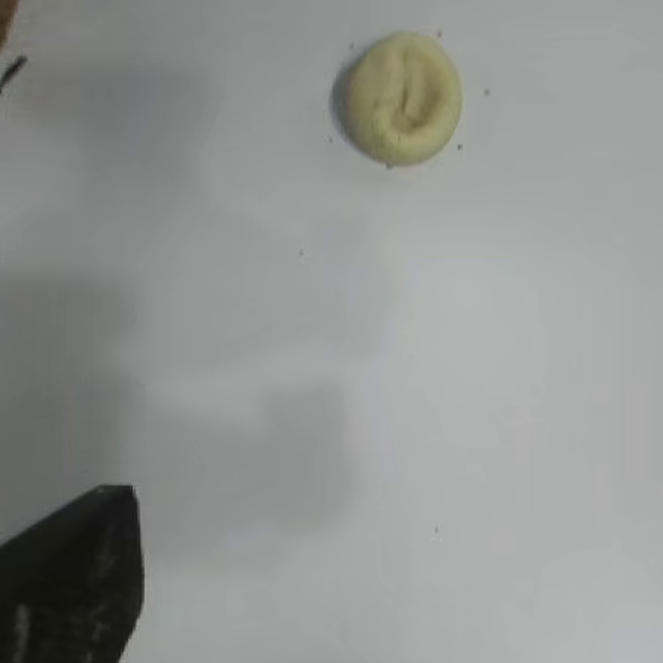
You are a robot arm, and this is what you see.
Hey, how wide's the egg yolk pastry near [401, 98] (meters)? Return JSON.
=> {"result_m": 0.057}
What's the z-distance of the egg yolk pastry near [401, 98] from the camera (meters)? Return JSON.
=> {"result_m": 0.379}
